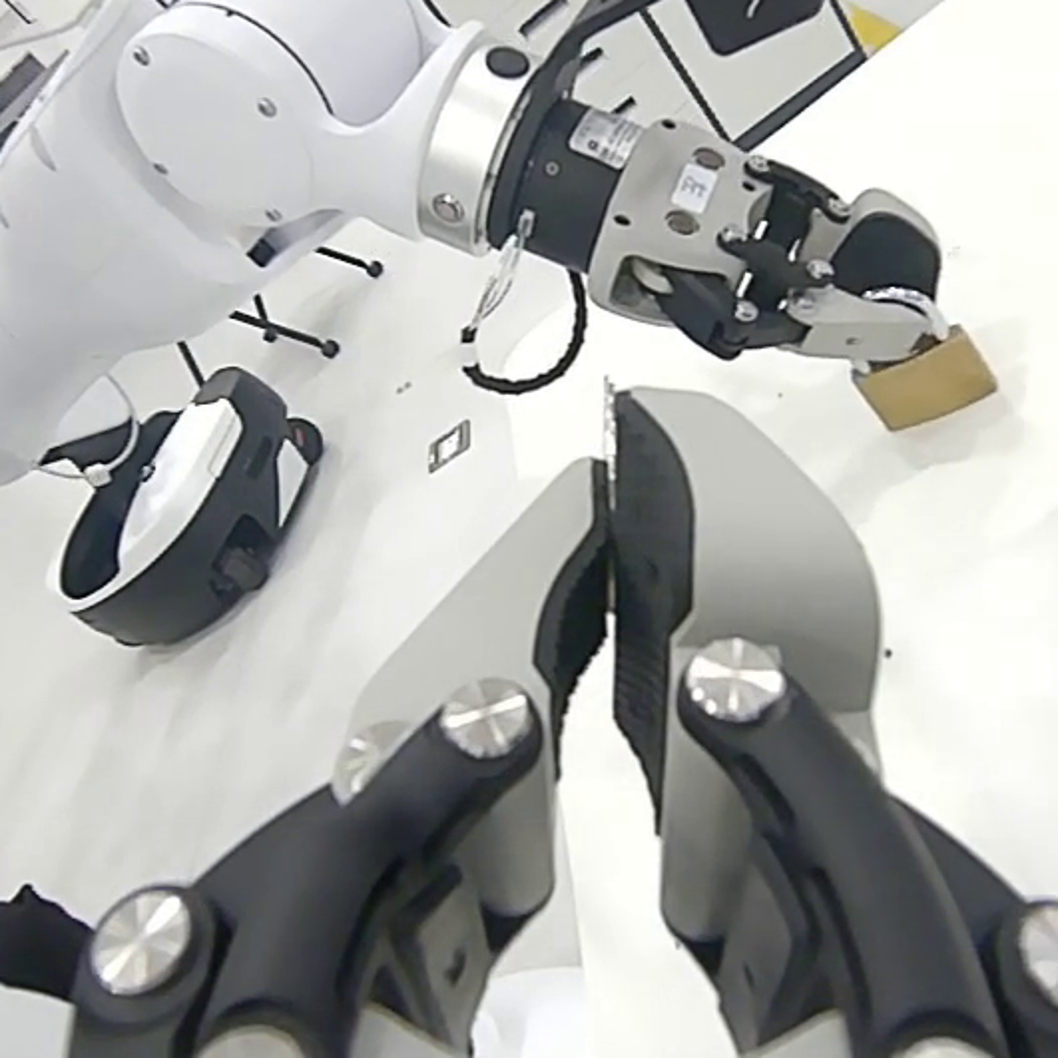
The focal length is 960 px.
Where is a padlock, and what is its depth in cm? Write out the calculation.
Location: (927, 379)
Endpoints: (874, 409), (983, 356)
Size in pixels = sqrt((983 - 874)^2 + (409 - 356)^2) = 121 px
True size ≈ 4.3 cm
Distance from the camera = focal length * true size / size in pixels = 960 * 4.3 / 121 = 34.1 cm
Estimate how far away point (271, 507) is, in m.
2.522
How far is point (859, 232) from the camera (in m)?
0.342
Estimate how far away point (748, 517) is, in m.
0.098
